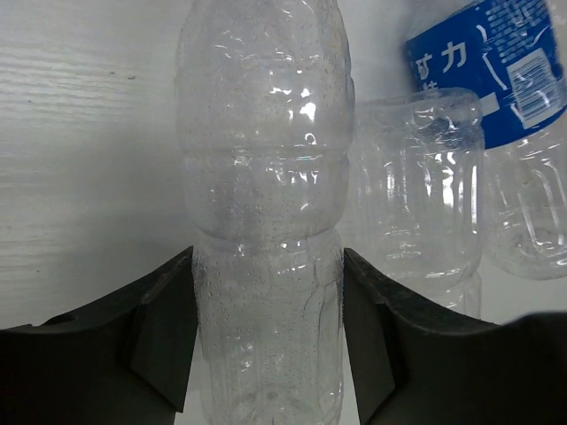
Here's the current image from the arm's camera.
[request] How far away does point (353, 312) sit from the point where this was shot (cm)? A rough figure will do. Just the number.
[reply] 11
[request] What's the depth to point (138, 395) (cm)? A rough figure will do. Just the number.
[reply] 8
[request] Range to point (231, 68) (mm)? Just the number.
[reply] 103
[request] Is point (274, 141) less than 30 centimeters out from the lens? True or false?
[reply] True
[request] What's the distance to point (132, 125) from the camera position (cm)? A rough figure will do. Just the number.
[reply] 15
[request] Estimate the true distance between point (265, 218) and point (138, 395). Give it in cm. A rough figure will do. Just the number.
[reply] 6
